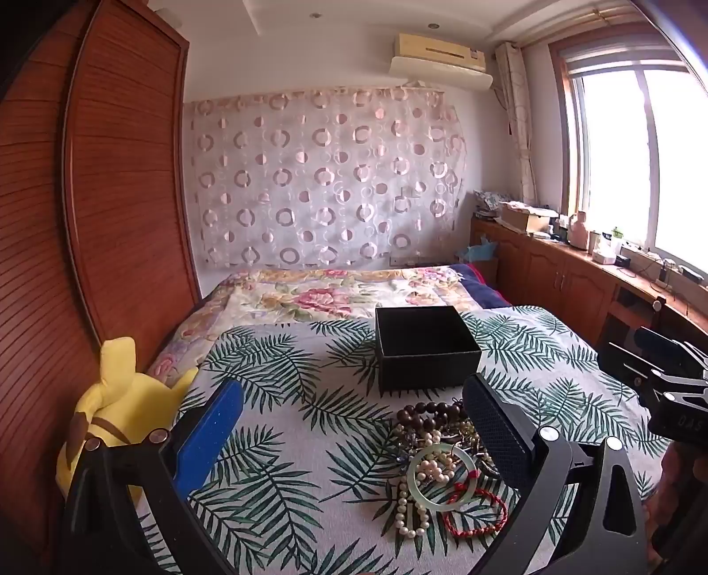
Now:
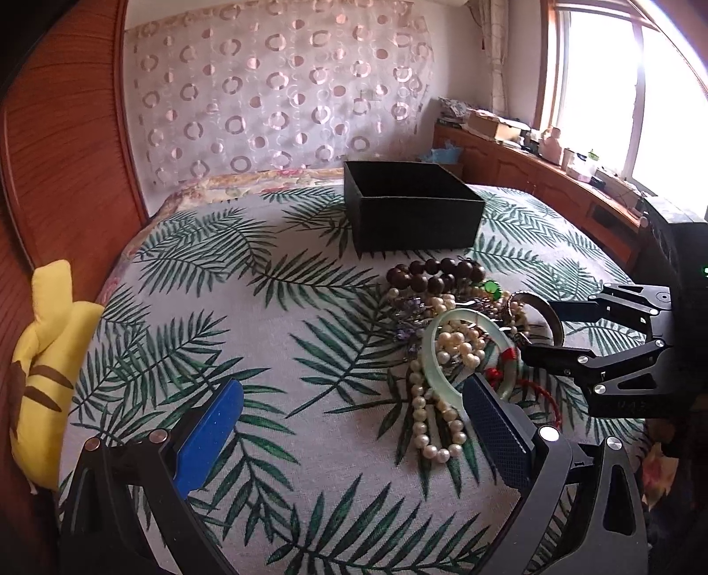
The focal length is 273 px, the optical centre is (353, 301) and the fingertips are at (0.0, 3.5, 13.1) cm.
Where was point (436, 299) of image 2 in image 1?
[427, 434]
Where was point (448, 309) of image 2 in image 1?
[434, 443]
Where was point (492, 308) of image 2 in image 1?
[470, 440]
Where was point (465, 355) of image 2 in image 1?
[437, 476]
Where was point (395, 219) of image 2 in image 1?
[409, 371]
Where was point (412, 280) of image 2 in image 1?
[412, 421]
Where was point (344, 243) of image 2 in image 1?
[371, 382]
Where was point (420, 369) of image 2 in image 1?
[406, 482]
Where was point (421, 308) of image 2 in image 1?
[415, 441]
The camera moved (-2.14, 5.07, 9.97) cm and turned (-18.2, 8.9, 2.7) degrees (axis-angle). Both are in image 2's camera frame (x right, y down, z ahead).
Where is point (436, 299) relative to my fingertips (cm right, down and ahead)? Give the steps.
Same point in image 1: (427, 434)
Lens distortion: too large to triangulate
Depth ≈ 18.9 cm
Right of the camera ≈ 5.9 cm
Down from the camera ≈ -0.1 cm
From the fingertips = (right, down, depth) − fingertips = (5.9, -0.1, 18.9) − (0.0, 3.5, 13.1) = (5.9, -3.6, 5.8) cm
Would the fingertips close on that exact spot? no
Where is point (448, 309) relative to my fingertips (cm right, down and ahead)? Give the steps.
Same point in image 1: (434, 443)
Lens distortion: too large to triangulate
Depth ≈ 18.6 cm
Right of the camera ≈ 6.8 cm
Down from the camera ≈ 0.6 cm
From the fingertips = (right, down, depth) − fingertips = (6.8, 0.6, 18.6) − (0.0, 3.5, 13.1) = (6.8, -2.9, 5.5) cm
Would the fingertips close on that exact spot? no
